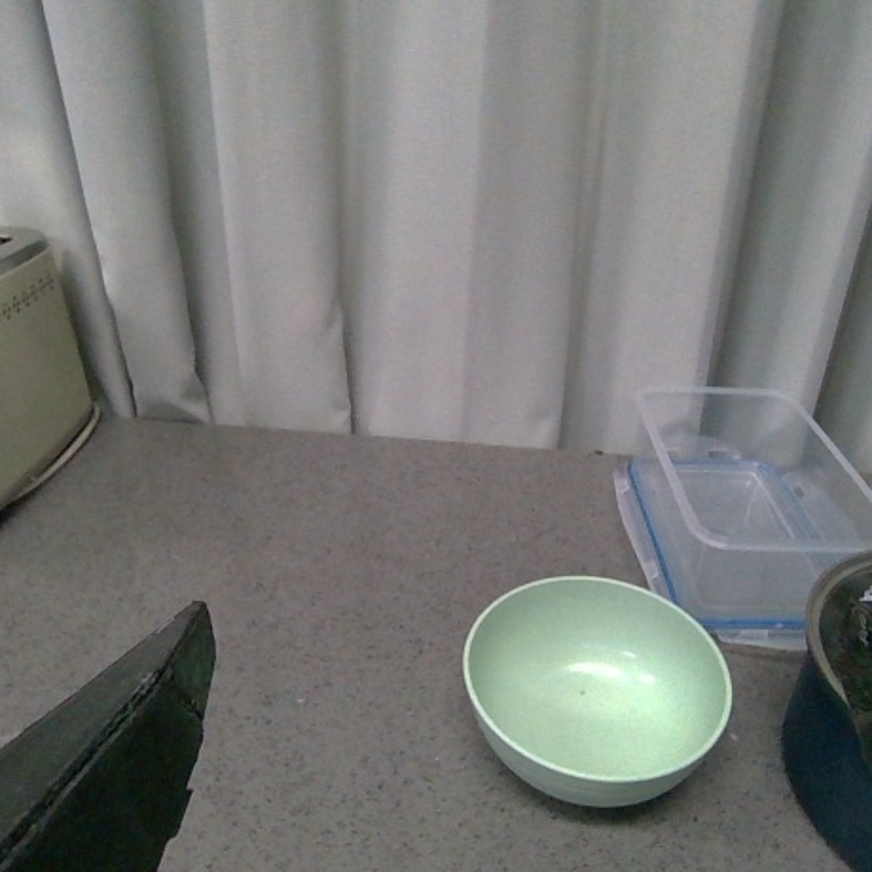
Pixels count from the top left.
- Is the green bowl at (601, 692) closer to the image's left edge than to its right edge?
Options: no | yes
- no
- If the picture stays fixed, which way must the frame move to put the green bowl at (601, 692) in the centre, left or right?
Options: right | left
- right
